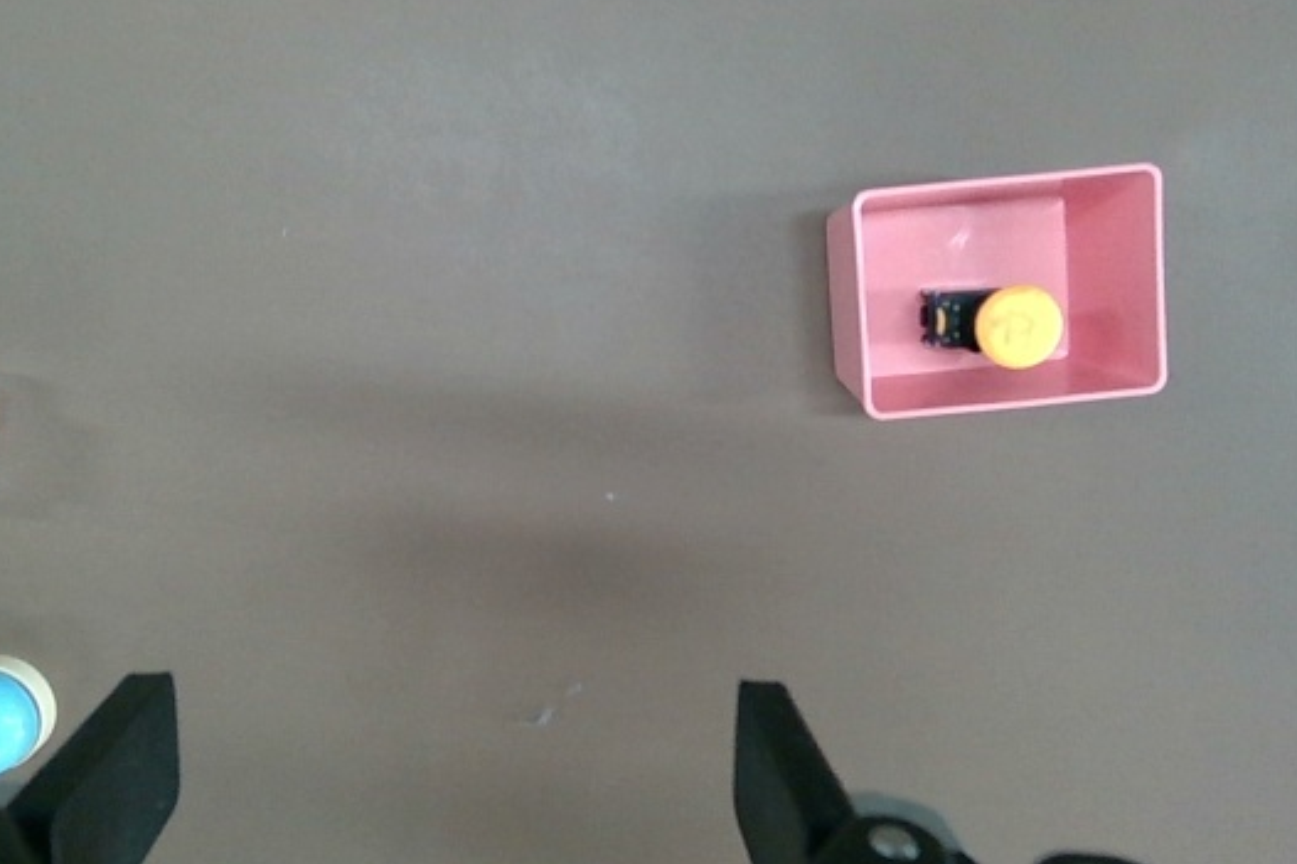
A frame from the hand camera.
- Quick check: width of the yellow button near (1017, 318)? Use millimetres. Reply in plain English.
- In reality, the yellow button near (1017, 318) is 39mm wide.
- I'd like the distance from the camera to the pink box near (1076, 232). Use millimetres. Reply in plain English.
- The estimated depth of the pink box near (1076, 232) from the camera is 501mm.
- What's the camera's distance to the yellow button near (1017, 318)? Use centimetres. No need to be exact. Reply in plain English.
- Looking through the camera, the yellow button near (1017, 318) is about 44cm away.
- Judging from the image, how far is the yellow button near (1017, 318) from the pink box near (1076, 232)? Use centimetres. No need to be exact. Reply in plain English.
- Between the yellow button near (1017, 318) and the pink box near (1076, 232), the distance is 11cm.
